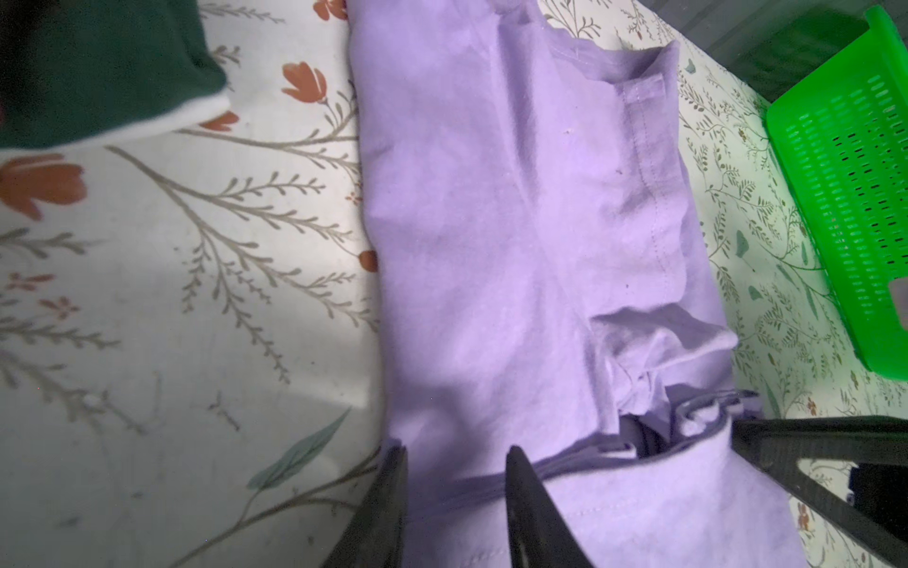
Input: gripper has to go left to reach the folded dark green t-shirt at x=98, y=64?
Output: Yes.
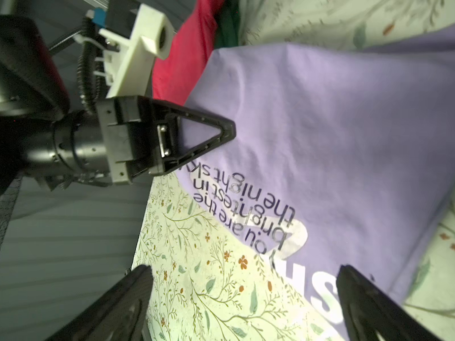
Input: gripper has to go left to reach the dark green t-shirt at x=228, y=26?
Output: Yes.
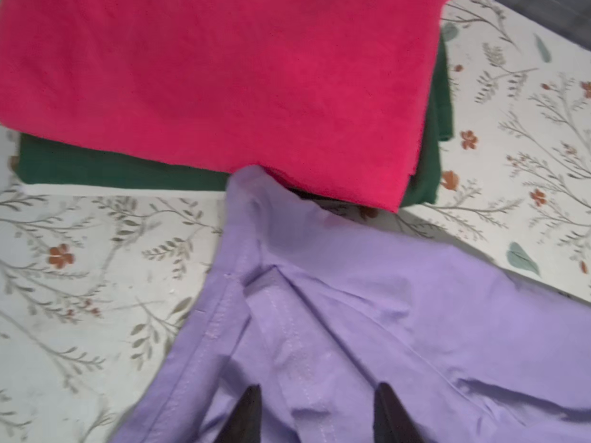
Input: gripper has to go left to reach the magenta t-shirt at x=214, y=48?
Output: Yes.
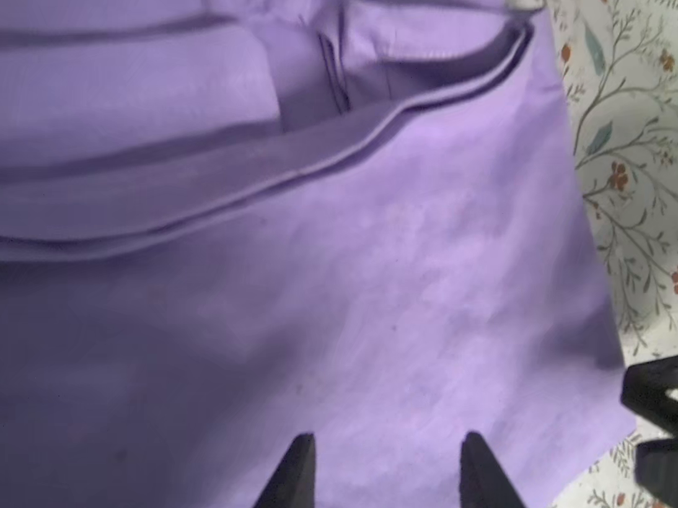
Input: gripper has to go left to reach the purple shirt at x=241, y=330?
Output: Yes.
